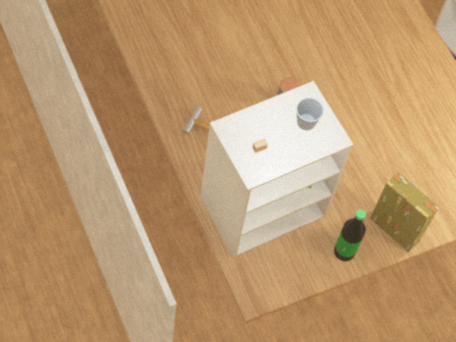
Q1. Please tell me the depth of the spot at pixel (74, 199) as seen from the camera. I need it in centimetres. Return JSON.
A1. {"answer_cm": 445}

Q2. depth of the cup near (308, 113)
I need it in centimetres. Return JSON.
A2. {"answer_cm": 335}

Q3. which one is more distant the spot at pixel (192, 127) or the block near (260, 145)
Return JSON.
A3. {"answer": "spot at pixel (192, 127)"}

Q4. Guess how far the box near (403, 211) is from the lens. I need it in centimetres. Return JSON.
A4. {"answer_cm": 358}

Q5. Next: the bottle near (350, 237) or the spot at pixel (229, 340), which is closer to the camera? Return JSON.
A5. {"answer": "bottle near (350, 237)"}

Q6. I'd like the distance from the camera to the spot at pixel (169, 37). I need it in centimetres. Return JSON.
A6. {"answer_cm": 407}

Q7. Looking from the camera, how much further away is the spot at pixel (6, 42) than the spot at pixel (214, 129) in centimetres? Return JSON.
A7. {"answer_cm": 154}

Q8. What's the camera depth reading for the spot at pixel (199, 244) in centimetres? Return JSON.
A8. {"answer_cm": 447}

